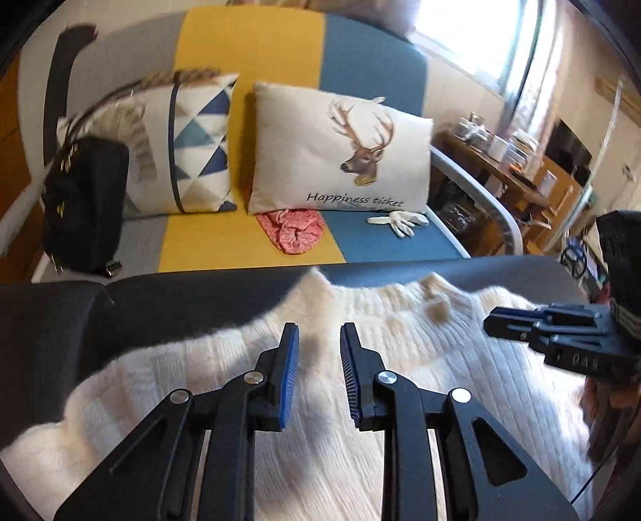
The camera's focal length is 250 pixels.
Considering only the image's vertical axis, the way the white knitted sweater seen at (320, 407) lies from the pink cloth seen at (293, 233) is down.
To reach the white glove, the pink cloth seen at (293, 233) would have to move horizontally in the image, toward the right.
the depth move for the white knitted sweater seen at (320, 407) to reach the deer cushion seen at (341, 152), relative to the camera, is farther
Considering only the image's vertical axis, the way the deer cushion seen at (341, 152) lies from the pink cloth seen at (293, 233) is up.
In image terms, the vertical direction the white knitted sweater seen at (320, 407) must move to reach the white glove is up.
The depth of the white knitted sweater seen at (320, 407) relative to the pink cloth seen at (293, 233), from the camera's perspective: closer.
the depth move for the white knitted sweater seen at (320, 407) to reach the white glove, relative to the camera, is farther
